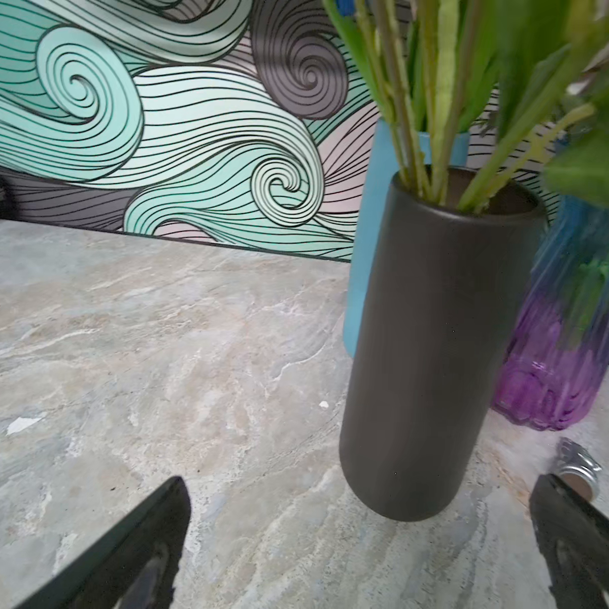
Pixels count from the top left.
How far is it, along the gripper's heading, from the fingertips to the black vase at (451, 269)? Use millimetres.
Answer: 78 millimetres
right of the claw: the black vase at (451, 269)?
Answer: yes
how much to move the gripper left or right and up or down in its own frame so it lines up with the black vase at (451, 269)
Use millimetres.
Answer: 42 millimetres to the right, 32 millimetres up
